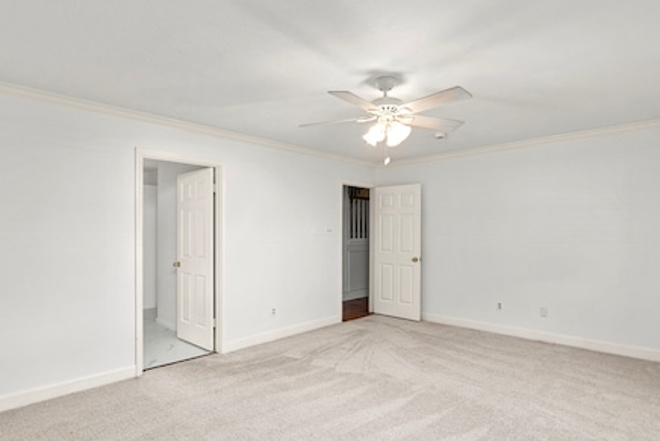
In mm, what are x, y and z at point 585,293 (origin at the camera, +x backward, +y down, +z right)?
(-4580, 820, 2844)

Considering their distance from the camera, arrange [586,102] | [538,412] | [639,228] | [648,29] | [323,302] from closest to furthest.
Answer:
[648,29], [538,412], [586,102], [639,228], [323,302]

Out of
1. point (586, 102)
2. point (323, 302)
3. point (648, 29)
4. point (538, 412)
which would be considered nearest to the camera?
point (648, 29)

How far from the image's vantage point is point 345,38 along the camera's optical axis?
236 centimetres

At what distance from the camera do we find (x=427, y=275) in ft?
19.5

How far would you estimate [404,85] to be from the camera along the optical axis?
10.1 feet

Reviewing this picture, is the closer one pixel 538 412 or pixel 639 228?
pixel 538 412

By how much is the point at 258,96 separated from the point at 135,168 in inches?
55.1

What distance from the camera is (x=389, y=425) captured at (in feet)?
9.06

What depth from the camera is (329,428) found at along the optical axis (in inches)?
107

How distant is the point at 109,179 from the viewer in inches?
143

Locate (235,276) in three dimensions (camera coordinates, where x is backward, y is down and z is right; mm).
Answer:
(-4585, 638, -1069)

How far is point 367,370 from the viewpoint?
12.6ft

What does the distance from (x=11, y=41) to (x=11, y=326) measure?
6.66 feet

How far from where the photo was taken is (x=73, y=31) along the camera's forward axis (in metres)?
2.30

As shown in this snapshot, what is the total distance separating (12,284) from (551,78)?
426cm

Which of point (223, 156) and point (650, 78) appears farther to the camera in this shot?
point (223, 156)

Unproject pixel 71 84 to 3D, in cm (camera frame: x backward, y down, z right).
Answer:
(-310, -101, -193)

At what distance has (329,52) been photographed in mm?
2538

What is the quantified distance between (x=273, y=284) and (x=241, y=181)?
4.28 ft

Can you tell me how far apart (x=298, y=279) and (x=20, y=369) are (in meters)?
3.01

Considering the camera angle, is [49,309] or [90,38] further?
[49,309]

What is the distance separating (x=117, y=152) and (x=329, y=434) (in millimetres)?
2967
